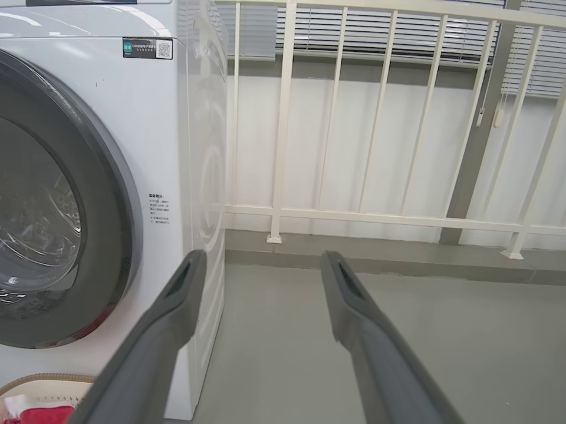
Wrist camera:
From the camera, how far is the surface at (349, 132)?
Roughly 127.6 centimetres from the viewpoint.

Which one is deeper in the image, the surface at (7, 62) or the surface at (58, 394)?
The surface at (58, 394) is deeper.

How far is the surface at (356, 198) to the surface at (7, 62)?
I get 125.2 centimetres.

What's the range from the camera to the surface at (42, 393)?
It's roughly 47.3 centimetres from the lens.

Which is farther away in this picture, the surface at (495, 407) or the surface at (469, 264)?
My answer is the surface at (469, 264).

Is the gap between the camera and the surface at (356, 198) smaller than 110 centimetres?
no

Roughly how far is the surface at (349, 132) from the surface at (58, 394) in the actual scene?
approx 125.7 centimetres

